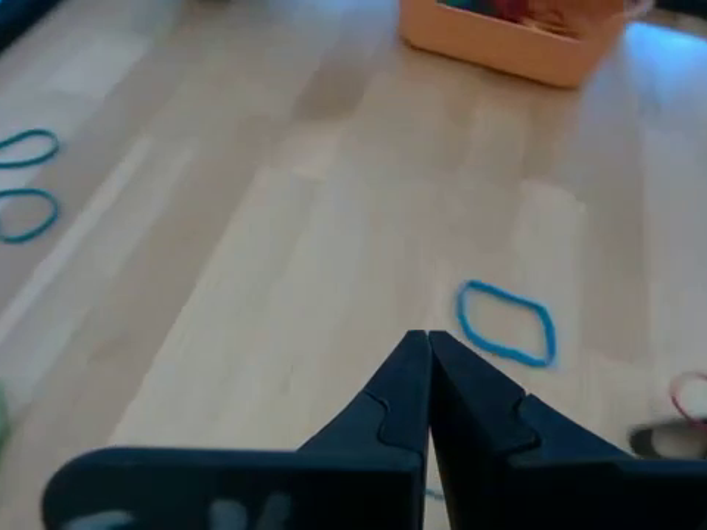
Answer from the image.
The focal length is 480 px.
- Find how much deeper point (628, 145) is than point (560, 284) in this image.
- 7.6 centimetres
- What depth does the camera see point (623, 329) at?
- 29.6 centimetres
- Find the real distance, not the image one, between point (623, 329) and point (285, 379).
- 21.3 centimetres
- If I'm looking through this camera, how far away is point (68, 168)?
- 33.5 centimetres
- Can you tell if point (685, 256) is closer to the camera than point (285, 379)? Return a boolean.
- False
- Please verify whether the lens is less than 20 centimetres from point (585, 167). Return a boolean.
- False
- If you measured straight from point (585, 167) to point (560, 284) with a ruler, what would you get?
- 11.7 centimetres
